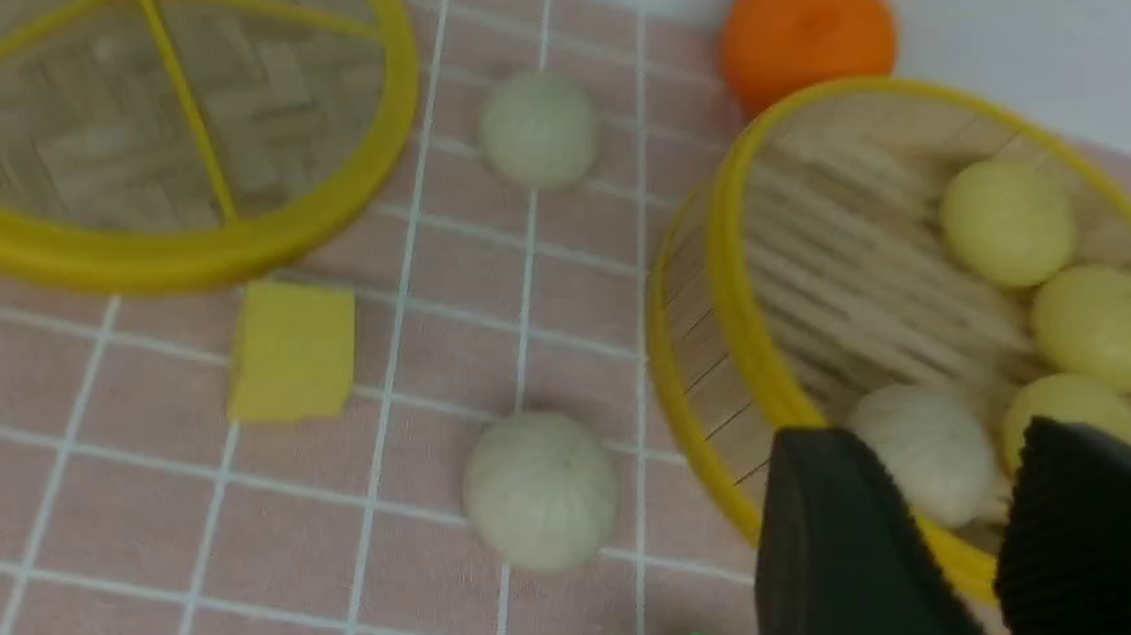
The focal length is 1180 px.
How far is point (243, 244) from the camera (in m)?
0.412
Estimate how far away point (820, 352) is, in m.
0.460
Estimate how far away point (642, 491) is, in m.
0.426
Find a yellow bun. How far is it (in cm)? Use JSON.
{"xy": [1004, 208], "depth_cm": 48.9}
